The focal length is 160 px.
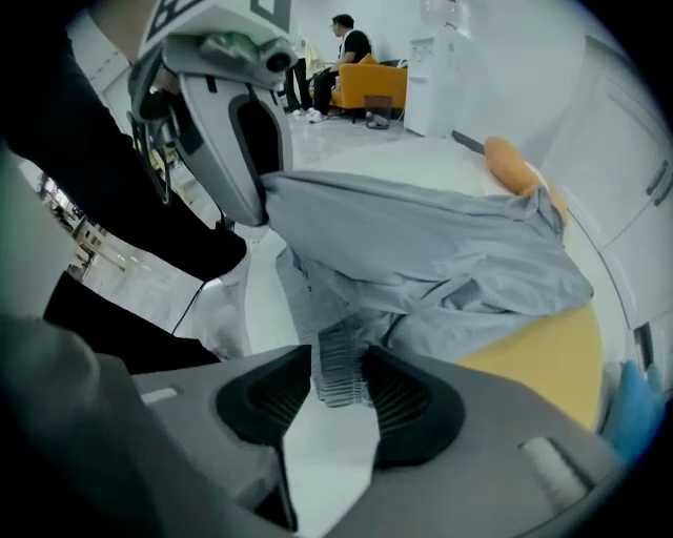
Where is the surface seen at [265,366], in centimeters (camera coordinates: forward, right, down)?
(6.9, -3.6, 4.9)

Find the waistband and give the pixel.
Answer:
(340,361)

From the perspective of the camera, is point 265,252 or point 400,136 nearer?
point 265,252

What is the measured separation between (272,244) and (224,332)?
331mm

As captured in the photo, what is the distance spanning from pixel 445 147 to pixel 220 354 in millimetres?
731

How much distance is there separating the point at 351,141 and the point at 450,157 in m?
0.903

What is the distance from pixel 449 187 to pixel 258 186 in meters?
0.258

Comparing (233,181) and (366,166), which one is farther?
(366,166)

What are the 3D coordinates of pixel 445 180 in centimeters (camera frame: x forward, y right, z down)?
(20.4, 17.1, -14.3)

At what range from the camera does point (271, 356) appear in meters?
0.084

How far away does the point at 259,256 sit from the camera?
0.623 feet

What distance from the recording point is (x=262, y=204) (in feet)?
0.305

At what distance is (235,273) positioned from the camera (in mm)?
377

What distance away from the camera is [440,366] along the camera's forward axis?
6.5cm

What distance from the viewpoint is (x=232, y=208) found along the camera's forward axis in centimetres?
7.9

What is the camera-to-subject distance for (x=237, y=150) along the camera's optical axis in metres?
0.066

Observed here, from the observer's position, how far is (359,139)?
2.947ft

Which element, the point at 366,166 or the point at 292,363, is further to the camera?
the point at 366,166
